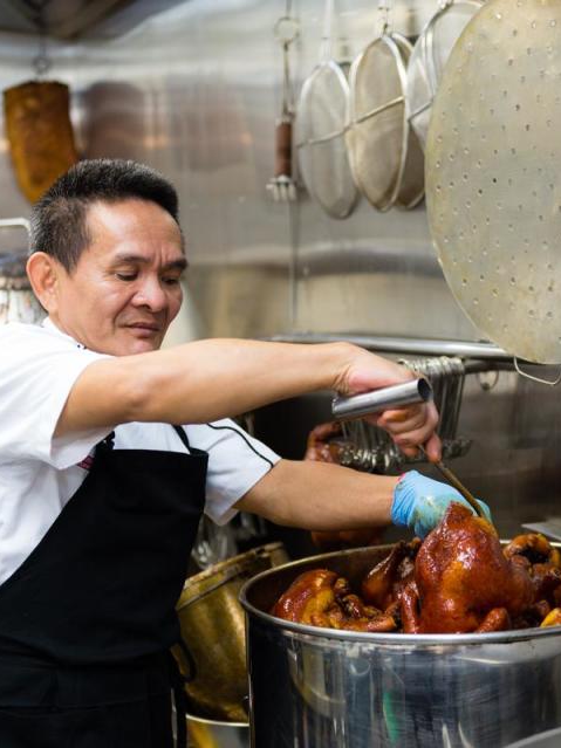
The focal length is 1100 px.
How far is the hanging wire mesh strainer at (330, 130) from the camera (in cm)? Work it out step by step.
Endpoints: (320, 63), (336, 219)
True size ≈ 37.9 cm
Size in pixels = sqrt((336 - 320)^2 + (219 - 63)^2) = 157 px
Distance from the camera = focal length * true size / size in pixels = 1100 * 37.9 / 157 = 265.5 cm
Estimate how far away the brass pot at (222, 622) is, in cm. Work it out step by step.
Endpoints: (266, 544), (222, 722)
True size ≈ 35.5 cm
Size in pixels = sqrt((266 - 222)^2 + (722 - 544)^2) = 183 px
Distance from the camera = focal length * true size / size in pixels = 1100 * 35.5 / 183 = 213.4 cm
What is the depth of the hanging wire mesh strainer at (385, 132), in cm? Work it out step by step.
Endpoints: (383, 32), (401, 209)
True size ≈ 37.7 cm
Size in pixels = sqrt((401 - 383)^2 + (209 - 32)^2) = 178 px
Distance from the camera = focal length * true size / size in pixels = 1100 * 37.7 / 178 = 233.0 cm
